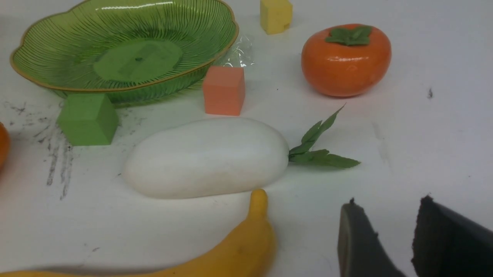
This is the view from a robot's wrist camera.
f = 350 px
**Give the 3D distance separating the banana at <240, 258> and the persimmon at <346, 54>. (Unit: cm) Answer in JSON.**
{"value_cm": 21.1}

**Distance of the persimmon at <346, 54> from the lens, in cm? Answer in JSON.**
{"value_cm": 32.6}

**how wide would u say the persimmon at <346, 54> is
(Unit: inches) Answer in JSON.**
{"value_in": 3.4}

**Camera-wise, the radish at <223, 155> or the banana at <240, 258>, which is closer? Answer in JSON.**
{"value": "banana"}

